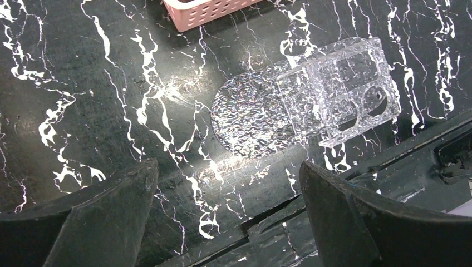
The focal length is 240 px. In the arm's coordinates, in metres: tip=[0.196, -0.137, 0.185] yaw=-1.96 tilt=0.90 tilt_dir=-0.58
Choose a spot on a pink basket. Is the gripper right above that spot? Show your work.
Pink basket: at (192, 13)
Spot straight below the gripper: (198, 148)
Gap right in the image: about -0.013 m
Gap up in the image: about 0.149 m
Image right, in the arm's axes = (cos(yaw), sin(yaw)) = (cos(-1.96), sin(-1.96)) = (-0.379, -0.925)
Image up, in the arm's axes = (-sin(yaw), cos(yaw)) = (0.925, -0.379)
Move = gap right * image right + gap up * image up = -0.013 * (-0.379, -0.925) + 0.149 * (0.925, -0.379) = (0.143, -0.044) m
Target = tip + move = (0.196, -0.137) + (0.143, -0.044) = (0.339, -0.181) m
Distance to move = sqrt(0.143^2 + (-0.044)^2) = 0.150 m
Lined up (within 0.02 m)? 0.150 >= 0.02, so no
